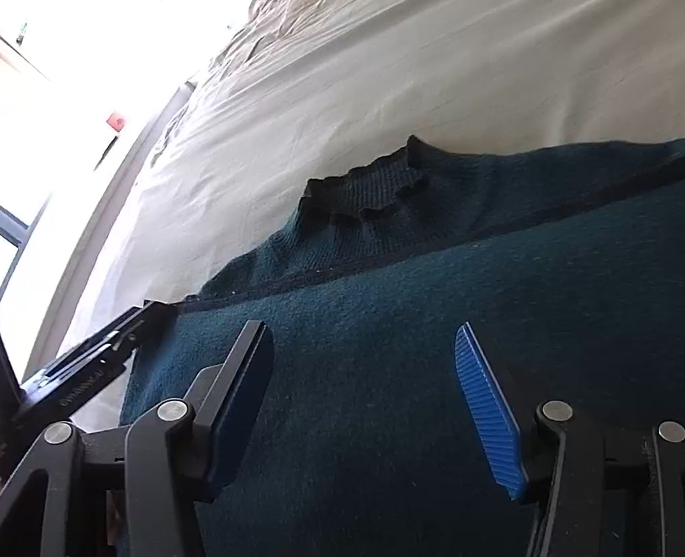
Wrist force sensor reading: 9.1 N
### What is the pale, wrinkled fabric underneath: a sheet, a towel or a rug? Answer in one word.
Sheet

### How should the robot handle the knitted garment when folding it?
Grip it gently by a layer of fabric and move slowly so the knit doesn't stretch or snag.

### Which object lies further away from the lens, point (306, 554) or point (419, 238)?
Point (419, 238)

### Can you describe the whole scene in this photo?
A dark teal knitted garment with a ribbed, wavy-edged neck is spread out on a pale sheet. Black gripper jaws with blue ridged pads reach in from the bottom, and another black gripper or tool is at the left edge of the garment. Bright light comes in at the upper left, where a small reddish object sits on a white ledge.

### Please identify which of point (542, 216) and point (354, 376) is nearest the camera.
Point (542, 216)

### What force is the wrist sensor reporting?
The wrist sensor is reporting a force of 9.1 N.

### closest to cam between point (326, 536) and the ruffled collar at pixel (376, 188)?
Point (326, 536)

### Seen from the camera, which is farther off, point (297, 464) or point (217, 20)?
Point (217, 20)

